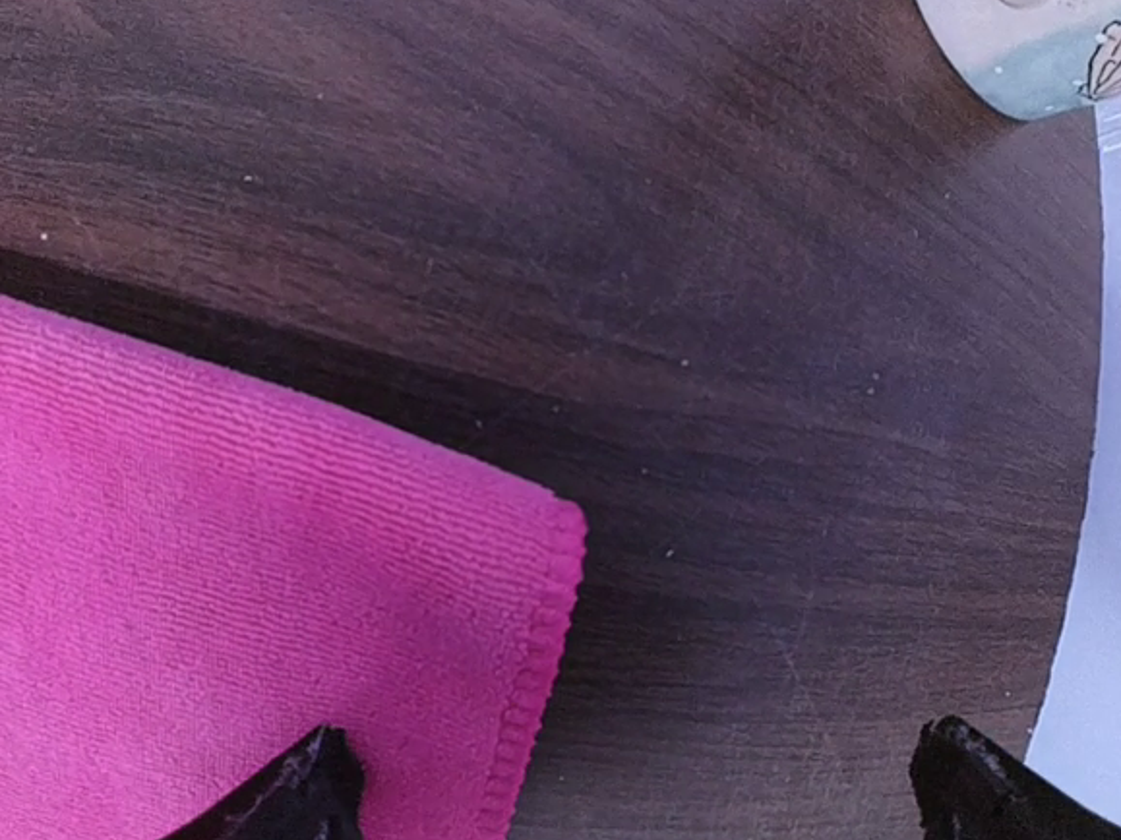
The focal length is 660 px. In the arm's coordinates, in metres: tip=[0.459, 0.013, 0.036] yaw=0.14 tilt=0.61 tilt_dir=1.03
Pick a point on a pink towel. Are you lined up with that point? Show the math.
Pink towel: at (242, 564)
Going straight down, the gripper lands at: (588, 719)
Gap right in the picture ≈ -0.057 m
Gap up in the picture ≈ 0.034 m
Picture right, in the arm's axes = (cos(yaw), sin(yaw)) = (cos(0.14), sin(0.14)) = (0.990, 0.140)
Picture up, in the arm's axes = (-sin(yaw), cos(yaw)) = (-0.140, 0.990)
Move = gap right * picture right + gap up * picture up = -0.057 * (0.990, 0.140) + 0.034 * (-0.140, 0.990) = (-0.061, 0.026) m
Target = tip + move = (0.459, 0.013) + (-0.061, 0.026) = (0.398, 0.039) m
Distance to move = sqrt((-0.061)^2 + 0.026^2) = 0.066 m
Lined up (within 0.02 m)? 0.066 >= 0.02, so no
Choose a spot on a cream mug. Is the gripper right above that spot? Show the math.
Cream mug: at (1048, 37)
Going straight down, the gripper lands at: (588, 719)
Gap right in the picture ≈ 0.115 m
Gap up in the picture ≈ 0.155 m
Picture right, in the arm's axes = (cos(yaw), sin(yaw)) = (cos(0.14), sin(0.14)) = (0.990, 0.140)
Picture up, in the arm's axes = (-sin(yaw), cos(yaw)) = (-0.140, 0.990)
Move = gap right * picture right + gap up * picture up = 0.115 * (0.990, 0.140) + 0.155 * (-0.140, 0.990) = (0.092, 0.170) m
Target = tip + move = (0.459, 0.013) + (0.092, 0.170) = (0.551, 0.183) m
Distance to move = sqrt(0.092^2 + 0.170^2) = 0.193 m
Lined up (within 0.02 m)? 0.193 >= 0.02, so no
